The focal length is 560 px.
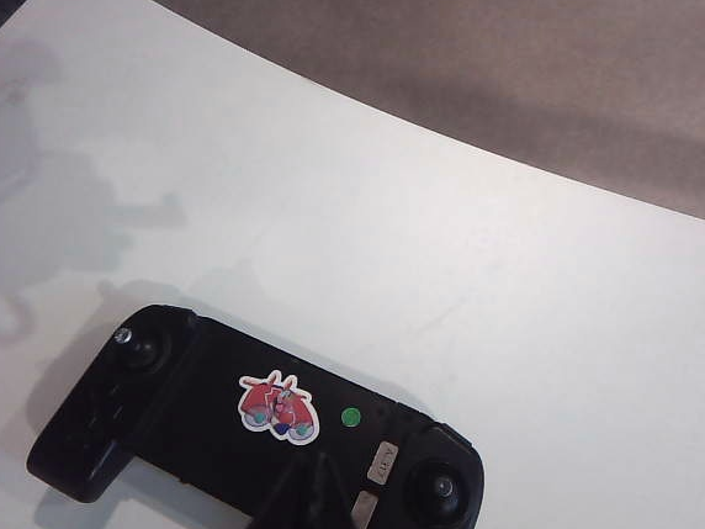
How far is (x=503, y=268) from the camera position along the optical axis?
34.3 cm

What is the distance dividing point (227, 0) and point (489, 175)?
4.541ft

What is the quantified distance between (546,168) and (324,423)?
3.539ft

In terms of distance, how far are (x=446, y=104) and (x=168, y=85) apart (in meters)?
0.996

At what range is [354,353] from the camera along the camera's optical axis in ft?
1.089

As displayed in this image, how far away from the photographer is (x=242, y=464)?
0.933 feet

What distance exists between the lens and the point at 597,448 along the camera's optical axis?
29.9cm

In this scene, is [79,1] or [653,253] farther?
[79,1]

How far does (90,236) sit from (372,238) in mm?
189

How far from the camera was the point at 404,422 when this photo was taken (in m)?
0.290

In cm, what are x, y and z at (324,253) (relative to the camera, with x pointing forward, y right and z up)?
(35.9, -1.8, 0.7)

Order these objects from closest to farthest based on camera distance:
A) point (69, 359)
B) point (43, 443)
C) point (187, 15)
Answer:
point (43, 443) < point (69, 359) < point (187, 15)

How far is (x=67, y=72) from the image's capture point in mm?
437

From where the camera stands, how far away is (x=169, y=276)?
0.363 m

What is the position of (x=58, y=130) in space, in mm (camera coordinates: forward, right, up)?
(416, -214, 98)

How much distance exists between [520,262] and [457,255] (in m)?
0.038

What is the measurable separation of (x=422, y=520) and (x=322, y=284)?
0.490ft

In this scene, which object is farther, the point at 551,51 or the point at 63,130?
the point at 551,51

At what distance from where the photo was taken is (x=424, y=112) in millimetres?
1315

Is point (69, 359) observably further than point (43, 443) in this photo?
Yes

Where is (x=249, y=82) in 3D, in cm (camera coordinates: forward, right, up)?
(41.7, -7.6, 13.5)

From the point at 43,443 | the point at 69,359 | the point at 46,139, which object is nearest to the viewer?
the point at 43,443

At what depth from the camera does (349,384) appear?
11.88 inches
